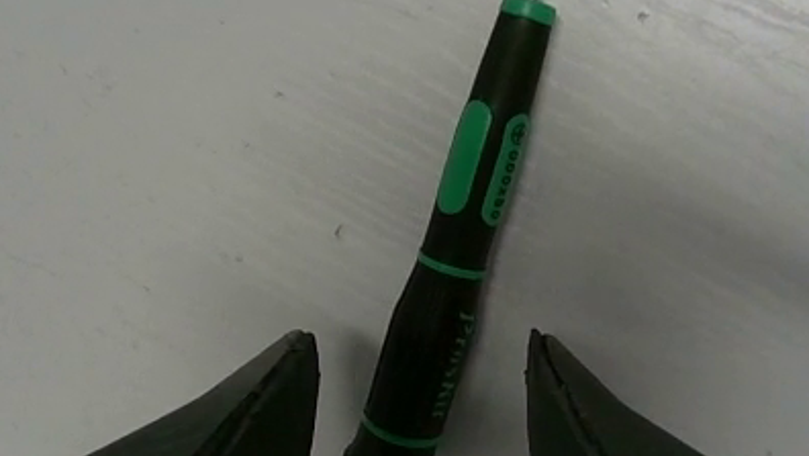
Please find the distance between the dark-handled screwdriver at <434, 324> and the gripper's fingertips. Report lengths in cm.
About 0.6 centimetres.

